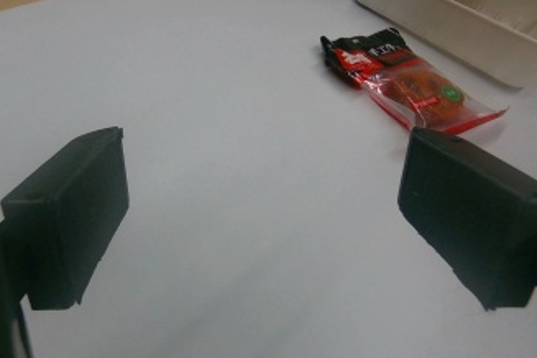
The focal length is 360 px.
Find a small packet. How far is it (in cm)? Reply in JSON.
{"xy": [373, 59], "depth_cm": 34.4}
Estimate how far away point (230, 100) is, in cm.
29.3
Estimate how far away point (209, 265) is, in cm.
20.5
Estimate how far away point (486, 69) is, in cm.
35.0
